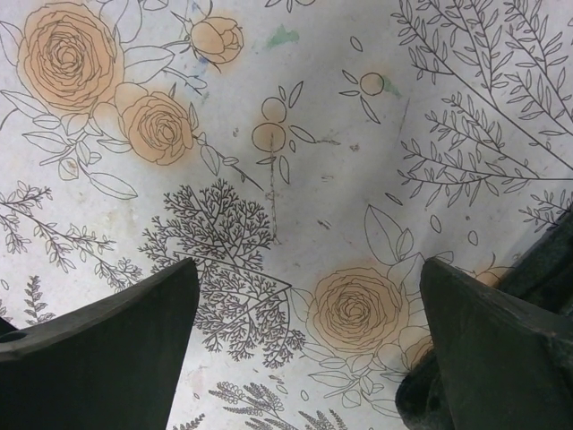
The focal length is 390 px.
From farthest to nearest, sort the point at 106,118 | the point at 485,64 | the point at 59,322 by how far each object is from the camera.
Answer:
the point at 106,118 > the point at 485,64 > the point at 59,322

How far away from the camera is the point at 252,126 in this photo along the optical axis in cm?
14.6

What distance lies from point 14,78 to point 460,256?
184 millimetres

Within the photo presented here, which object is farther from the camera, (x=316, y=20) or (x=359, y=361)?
(x=359, y=361)

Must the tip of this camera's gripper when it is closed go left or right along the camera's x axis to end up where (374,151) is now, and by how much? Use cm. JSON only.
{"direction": "right", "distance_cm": 2.4}

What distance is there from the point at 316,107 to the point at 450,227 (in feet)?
0.223

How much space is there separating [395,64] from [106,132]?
0.111 metres

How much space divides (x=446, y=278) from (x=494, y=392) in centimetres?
3.9

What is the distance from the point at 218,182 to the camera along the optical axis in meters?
0.152

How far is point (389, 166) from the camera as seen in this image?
0.467 feet

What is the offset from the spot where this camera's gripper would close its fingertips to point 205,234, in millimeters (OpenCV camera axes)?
(-41, -12, 9)

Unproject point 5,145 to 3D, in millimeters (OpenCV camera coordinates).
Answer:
(-112, -28, 161)

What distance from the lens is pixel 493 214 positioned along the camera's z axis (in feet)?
0.462

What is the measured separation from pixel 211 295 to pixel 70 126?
3.40 inches

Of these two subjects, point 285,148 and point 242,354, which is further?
point 242,354

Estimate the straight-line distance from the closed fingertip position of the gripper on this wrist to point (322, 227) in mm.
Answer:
16

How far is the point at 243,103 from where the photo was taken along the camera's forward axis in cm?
14.4

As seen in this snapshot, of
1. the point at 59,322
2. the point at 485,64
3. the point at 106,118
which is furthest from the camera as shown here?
the point at 106,118

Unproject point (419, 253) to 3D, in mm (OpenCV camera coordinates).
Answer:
(52, 15, 148)

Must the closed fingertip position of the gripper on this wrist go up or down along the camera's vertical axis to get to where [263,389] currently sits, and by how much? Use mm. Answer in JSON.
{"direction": "down", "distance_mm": 57}

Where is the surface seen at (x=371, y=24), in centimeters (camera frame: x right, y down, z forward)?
(2.9, -6.6, 13.3)

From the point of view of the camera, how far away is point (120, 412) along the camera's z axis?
92 millimetres

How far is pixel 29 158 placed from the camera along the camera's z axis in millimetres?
161

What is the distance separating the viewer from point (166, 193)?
0.156 metres

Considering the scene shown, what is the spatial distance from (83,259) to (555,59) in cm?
19.6

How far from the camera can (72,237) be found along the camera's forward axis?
0.545 ft

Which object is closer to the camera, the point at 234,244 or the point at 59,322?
the point at 59,322
